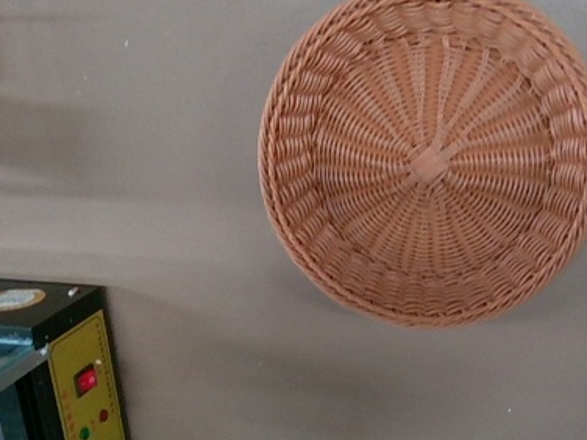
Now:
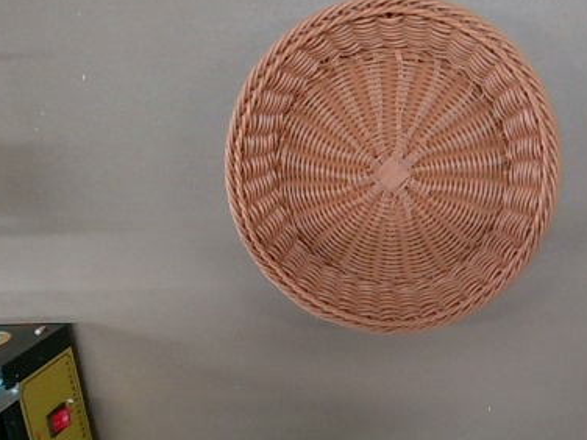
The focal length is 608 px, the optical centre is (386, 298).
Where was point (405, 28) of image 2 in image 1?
[454, 14]
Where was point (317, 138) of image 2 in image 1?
[355, 122]
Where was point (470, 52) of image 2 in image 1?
[521, 43]
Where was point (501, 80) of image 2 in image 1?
[552, 75]
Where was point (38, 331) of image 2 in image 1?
[71, 292]
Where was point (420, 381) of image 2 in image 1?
[441, 375]
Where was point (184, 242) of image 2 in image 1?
[216, 217]
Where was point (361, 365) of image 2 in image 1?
[383, 354]
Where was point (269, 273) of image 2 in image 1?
[296, 257]
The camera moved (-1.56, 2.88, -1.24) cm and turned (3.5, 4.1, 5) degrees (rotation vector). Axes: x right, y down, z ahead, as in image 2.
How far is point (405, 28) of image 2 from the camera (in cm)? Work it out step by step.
Match in image 1: (454, 14)
Lens distortion: small
Without the rotation = (454, 14) rotated by (-3.5, -4.1, -5) degrees = (386, 56)
Shift in y = 56 - 28 = 28 px
Pixels from centre = 56 - 298 = -242 px
Depth = (focal length × move down - pixels from centre × move ahead) / shift = (608 × 2.88 - (-242) × (-1.24)) / 28 = (1751.04 - 300.08) / 28 = 1450.96 / 28 = 51.8 cm
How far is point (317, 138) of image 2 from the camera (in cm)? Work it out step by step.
Match in image 1: (355, 122)
Lens distortion: small
Without the rotation = (355, 122) rotated by (-3.5, -4.1, -5) degrees = (298, 166)
Shift in y = 166 - 138 = 28 px
Pixels from centre = 166 - 298 = -132 px
Depth = (focal length × move down - pixels from centre × move ahead) / shift = (608 × 2.88 - (-132) × (-1.24)) / 28 = (1751.04 - 163.68) / 28 = 1587.36 / 28 = 56.7 cm
